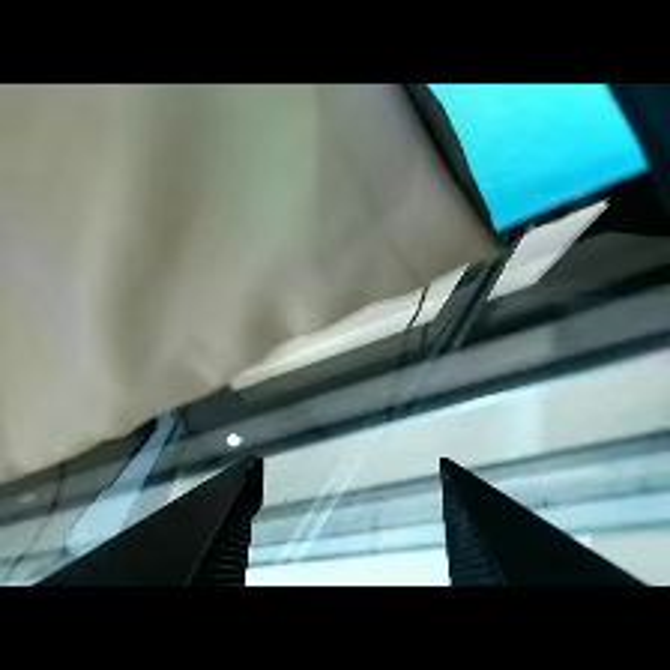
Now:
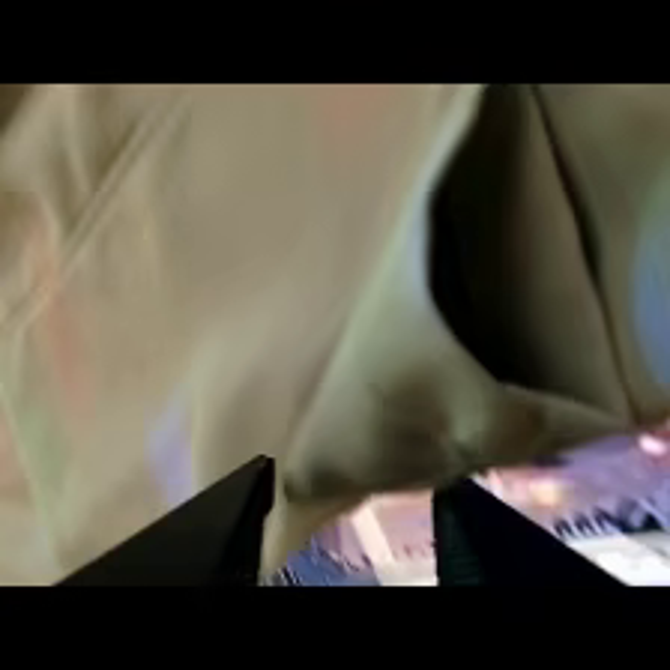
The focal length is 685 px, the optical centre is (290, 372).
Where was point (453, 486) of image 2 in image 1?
on the gripper
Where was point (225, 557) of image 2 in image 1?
on the gripper
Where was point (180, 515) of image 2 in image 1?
on the gripper
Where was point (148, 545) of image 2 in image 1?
on the gripper
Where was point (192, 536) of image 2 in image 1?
on the gripper
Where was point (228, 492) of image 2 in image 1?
on the gripper
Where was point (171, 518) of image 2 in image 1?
on the gripper
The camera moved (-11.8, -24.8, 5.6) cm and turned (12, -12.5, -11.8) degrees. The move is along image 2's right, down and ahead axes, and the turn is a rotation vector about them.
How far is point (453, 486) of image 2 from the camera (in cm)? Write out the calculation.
Same point in image 1: it moves with the camera, so can't triangulate
Depth by eye ≈ 14.7 cm
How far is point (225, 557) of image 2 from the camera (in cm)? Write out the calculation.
Same point in image 1: it moves with the camera, so can't triangulate
Depth by eye ≈ 12.4 cm
